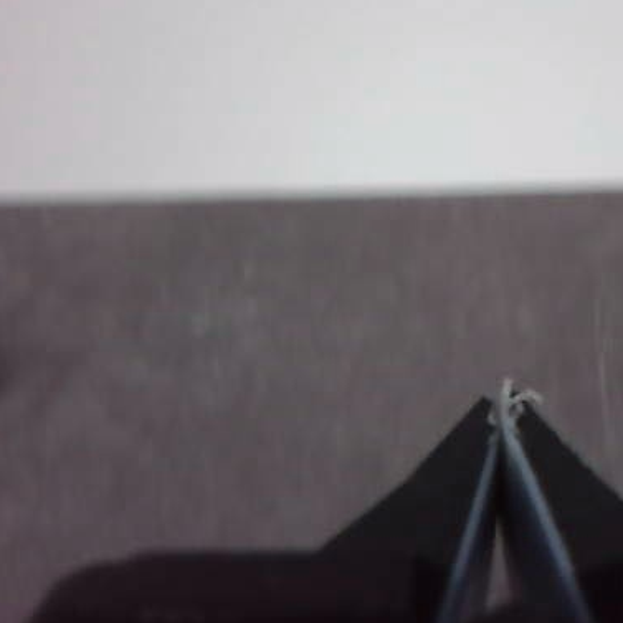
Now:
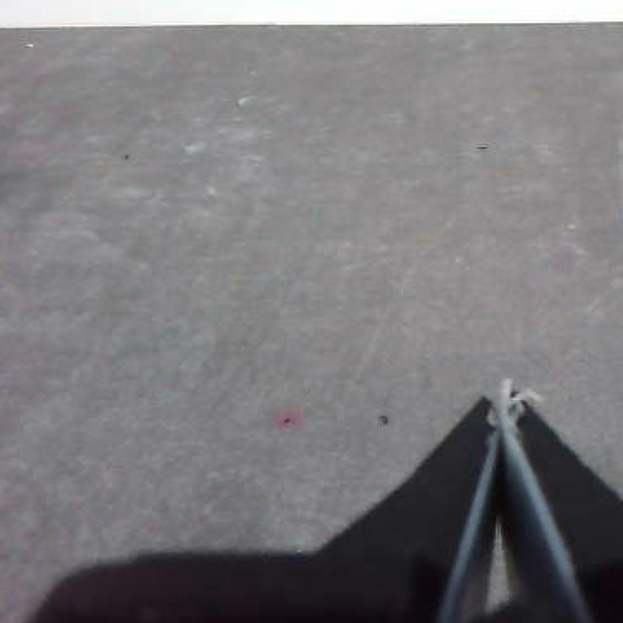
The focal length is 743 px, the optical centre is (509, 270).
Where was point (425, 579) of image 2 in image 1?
on the gripper
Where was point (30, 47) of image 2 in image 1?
[47, 222]
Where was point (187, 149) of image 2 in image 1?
[194, 322]
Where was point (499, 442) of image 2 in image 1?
on the gripper
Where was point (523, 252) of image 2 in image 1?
hidden
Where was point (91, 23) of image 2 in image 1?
[106, 198]
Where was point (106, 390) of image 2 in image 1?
hidden
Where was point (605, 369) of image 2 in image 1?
hidden
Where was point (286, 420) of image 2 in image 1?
hidden
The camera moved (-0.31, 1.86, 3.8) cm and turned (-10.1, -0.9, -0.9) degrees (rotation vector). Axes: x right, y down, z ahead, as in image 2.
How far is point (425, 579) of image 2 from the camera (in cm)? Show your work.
Match in image 1: it moves with the camera, so can't triangulate
Depth by eye ~ 6.3 cm
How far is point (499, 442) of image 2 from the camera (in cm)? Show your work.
Match in image 1: it moves with the camera, so can't triangulate
Depth by eye ~ 11.1 cm
